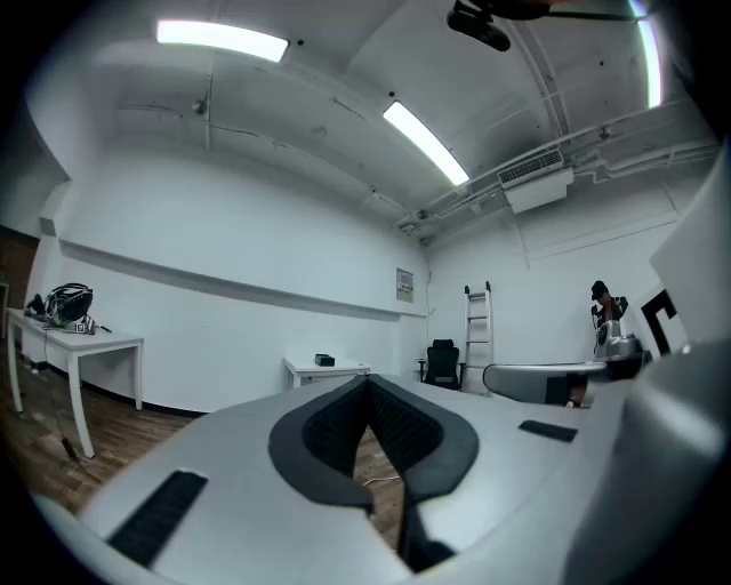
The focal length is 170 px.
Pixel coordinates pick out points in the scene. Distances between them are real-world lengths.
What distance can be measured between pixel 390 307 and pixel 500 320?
1.746m

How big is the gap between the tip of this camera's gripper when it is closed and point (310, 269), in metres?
2.133

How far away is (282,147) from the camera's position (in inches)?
68.53

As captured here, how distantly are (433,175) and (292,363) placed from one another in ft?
10.130

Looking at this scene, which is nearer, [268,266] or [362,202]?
[268,266]

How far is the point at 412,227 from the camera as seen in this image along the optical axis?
3.186m

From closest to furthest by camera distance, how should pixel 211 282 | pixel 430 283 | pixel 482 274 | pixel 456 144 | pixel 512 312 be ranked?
1. pixel 211 282
2. pixel 456 144
3. pixel 512 312
4. pixel 482 274
5. pixel 430 283

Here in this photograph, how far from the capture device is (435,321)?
10.272 ft

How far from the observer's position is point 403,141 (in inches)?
69.43

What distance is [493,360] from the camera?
212.6cm

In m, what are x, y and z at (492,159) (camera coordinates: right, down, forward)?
(1.835, -1.897, 1.787)

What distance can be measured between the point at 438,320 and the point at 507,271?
4.883ft

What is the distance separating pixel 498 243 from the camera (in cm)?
244.3

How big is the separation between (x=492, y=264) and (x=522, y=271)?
50.5 cm

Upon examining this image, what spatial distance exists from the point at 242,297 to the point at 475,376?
3.380 metres

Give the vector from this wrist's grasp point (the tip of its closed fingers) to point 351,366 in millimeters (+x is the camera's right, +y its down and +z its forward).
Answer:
(-164, 767, 1662)

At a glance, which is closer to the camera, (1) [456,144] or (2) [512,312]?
(1) [456,144]

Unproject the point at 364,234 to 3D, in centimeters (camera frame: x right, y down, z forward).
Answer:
(-1.2, -90.8, 272.4)

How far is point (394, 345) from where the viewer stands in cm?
288.2

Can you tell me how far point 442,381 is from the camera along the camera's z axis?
233.8cm

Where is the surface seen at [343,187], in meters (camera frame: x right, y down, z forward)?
(-0.352, -1.612, 2.460)

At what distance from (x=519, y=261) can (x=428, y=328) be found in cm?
197.1

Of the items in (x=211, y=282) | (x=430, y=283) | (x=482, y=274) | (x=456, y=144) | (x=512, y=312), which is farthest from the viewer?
(x=430, y=283)

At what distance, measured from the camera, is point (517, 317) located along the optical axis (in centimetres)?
200.1

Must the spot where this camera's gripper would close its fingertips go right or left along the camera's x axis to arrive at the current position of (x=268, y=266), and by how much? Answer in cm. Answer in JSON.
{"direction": "left", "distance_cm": 111.1}

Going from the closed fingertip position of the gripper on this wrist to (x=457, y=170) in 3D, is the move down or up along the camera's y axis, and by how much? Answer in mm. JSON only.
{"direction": "up", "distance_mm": 1441}

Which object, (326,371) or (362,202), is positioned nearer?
(326,371)
